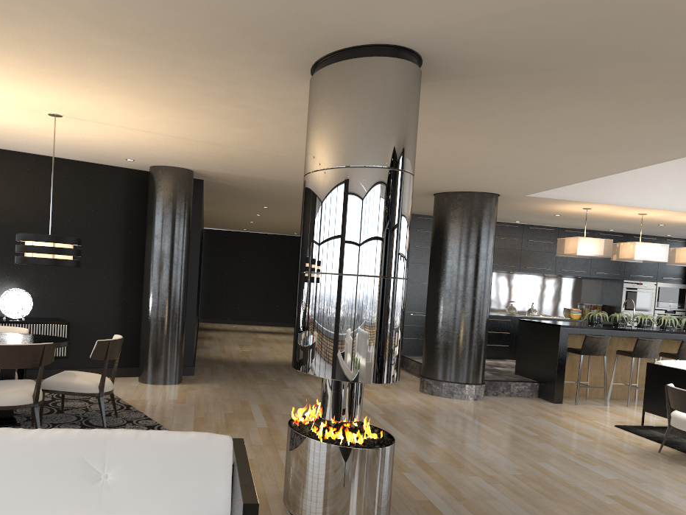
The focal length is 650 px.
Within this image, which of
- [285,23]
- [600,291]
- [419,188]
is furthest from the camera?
[600,291]

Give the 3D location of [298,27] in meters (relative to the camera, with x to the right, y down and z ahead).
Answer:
(-0.23, -1.18, 3.47)

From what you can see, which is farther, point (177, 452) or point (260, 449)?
point (260, 449)

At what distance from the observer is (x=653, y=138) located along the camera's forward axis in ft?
17.2

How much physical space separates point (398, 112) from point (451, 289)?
529 centimetres

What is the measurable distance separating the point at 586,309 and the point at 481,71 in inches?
393

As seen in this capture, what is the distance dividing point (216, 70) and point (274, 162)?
317cm

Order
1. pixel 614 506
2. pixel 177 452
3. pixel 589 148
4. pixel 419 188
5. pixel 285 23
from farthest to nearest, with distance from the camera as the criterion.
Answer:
pixel 419 188
pixel 589 148
pixel 614 506
pixel 285 23
pixel 177 452

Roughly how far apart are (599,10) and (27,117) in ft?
16.3

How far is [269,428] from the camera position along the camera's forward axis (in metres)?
6.11

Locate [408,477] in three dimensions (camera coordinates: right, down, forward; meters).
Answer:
(0.50, 1.67, 4.83)

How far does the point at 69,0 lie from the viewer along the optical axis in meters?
3.30

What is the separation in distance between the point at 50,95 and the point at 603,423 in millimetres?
6668

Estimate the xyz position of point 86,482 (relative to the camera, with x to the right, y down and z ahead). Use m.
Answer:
(-0.97, 0.85, 2.38)

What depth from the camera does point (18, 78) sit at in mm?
4727

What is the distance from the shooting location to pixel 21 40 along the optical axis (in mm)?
3924

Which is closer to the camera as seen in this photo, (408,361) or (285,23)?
(285,23)

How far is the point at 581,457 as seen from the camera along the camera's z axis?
580 centimetres

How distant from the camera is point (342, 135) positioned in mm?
3683

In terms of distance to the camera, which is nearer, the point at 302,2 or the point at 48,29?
the point at 302,2

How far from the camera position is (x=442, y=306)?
8.70 meters

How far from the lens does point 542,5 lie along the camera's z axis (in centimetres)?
303

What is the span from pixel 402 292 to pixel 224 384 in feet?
17.3
